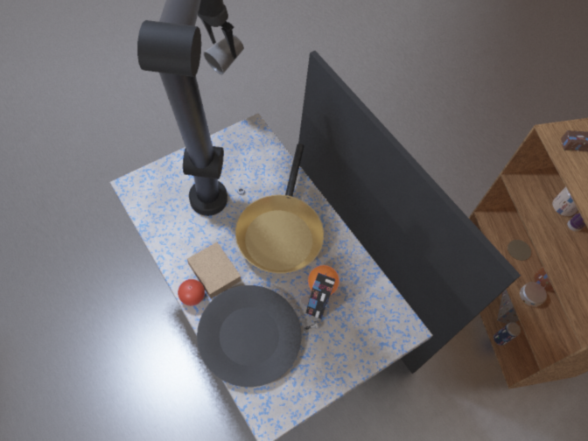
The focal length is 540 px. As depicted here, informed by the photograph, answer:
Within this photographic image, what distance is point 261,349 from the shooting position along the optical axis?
1340 mm

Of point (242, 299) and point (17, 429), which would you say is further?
point (17, 429)

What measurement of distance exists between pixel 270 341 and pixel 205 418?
2.691 ft

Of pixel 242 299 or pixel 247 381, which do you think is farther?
pixel 242 299

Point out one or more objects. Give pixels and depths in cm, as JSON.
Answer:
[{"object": "cup", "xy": [222, 54], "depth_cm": 143.0}, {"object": "plate", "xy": [248, 336], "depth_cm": 135.4}, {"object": "box", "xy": [319, 295], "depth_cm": 126.9}]

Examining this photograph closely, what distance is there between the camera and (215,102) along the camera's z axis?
2.74 m

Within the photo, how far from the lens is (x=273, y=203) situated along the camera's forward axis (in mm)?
1526

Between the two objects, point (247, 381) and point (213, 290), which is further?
point (213, 290)

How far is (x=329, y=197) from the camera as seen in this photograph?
2024 millimetres

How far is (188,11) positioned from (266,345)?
31.32 inches

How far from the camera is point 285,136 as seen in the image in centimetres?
266.1

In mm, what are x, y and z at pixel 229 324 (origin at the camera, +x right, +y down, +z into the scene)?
(-164, 263, 1366)

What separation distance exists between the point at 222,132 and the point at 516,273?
0.92 m

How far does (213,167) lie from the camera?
1.34 m

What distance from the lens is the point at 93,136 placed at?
2.58m

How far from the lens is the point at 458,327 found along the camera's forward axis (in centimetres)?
165.5

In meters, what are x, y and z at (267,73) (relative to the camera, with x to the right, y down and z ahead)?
(-0.143, -0.775, 2.857)

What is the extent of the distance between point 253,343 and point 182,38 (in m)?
0.77
